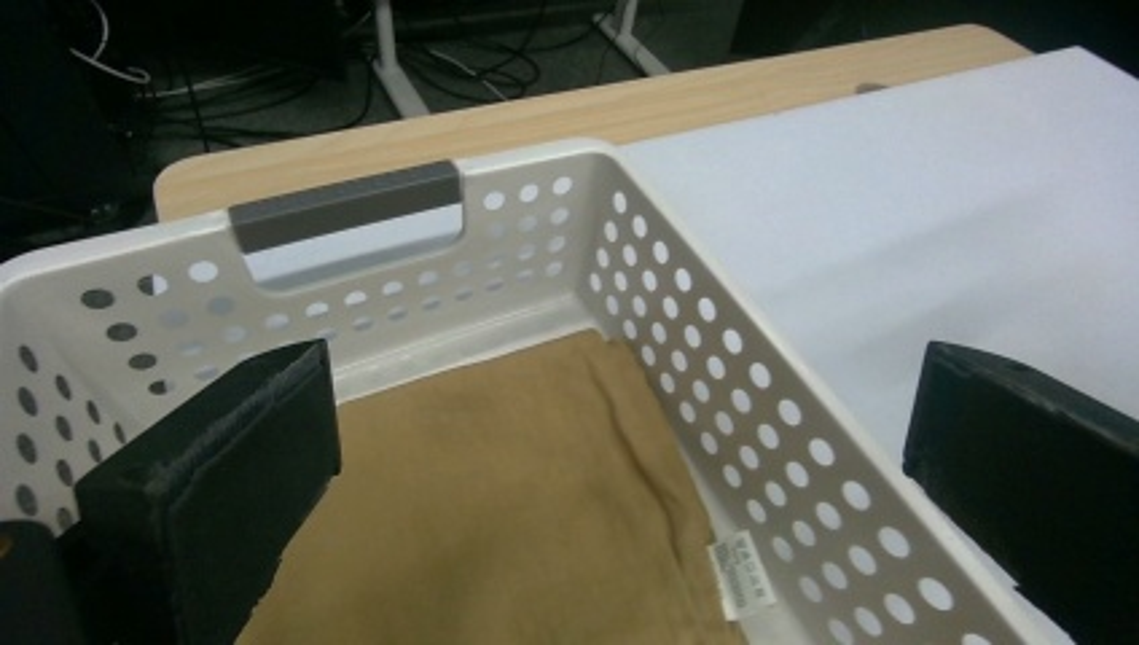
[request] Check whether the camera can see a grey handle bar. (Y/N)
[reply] Y
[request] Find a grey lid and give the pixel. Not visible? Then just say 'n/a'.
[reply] n/a
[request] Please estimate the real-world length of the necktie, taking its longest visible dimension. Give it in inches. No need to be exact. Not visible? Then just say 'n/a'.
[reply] n/a
